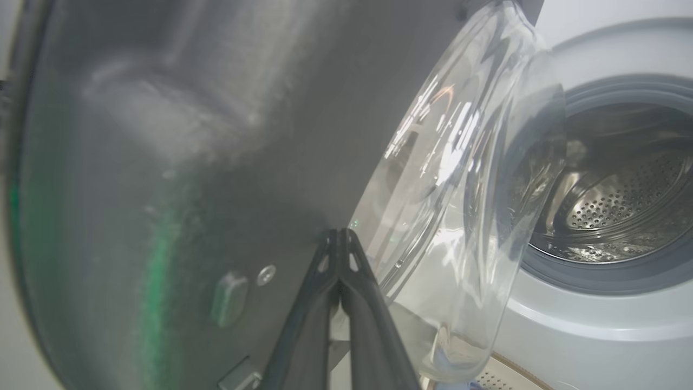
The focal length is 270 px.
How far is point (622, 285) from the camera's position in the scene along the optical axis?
37.5cm

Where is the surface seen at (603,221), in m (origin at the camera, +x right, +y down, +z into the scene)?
(0.388, 0.052, 0.383)

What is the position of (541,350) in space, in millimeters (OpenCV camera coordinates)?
(354, 292, 461)

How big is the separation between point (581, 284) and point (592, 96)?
0.947ft

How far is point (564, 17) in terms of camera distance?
30.7 centimetres

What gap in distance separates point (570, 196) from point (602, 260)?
0.110 m

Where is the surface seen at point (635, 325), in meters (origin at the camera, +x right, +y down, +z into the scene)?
(0.436, 0.207, 0.369)

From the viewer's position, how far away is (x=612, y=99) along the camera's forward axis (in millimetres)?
303

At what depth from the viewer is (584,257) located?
404 mm

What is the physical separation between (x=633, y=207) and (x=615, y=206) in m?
0.020

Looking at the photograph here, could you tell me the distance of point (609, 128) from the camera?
0.321 meters

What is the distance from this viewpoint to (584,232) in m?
0.400

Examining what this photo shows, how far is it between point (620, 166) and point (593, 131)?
0.241 ft

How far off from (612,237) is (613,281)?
6.7cm

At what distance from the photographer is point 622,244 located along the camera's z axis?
0.375 meters

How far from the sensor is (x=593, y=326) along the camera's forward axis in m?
0.405

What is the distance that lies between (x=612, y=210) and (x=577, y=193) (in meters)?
0.051

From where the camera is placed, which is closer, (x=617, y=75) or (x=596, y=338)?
(x=617, y=75)

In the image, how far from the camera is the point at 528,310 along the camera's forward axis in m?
0.457

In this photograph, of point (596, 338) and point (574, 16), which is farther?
point (596, 338)
